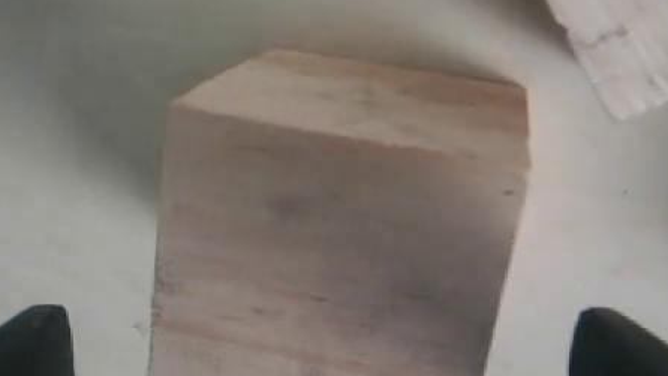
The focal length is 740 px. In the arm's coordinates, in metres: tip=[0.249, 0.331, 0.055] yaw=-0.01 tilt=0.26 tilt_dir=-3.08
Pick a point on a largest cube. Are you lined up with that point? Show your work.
Largest cube: at (343, 195)
Spot straight below the gripper: (327, 327)
Offset right in the image: about 0.002 m
Offset up in the image: about 0.024 m
Image right, in the arm's axes = (cos(yaw), sin(yaw)) = (cos(-0.01), sin(-0.01)) = (1.000, -0.010)
Image up, in the arm's axes = (-sin(yaw), cos(yaw)) = (0.010, 1.000)
Move = offset right * image right + offset up * image up = 0.002 * (1.000, -0.010) + 0.024 * (0.010, 1.000) = (0.002, 0.024) m
Goal = tip + move = (0.249, 0.331) + (0.002, 0.024) = (0.251, 0.355) m
Length of the move = sqrt(0.002^2 + 0.024^2) = 0.024 m
Lined up (within 0.02 m)? 0.024 >= 0.02, so no
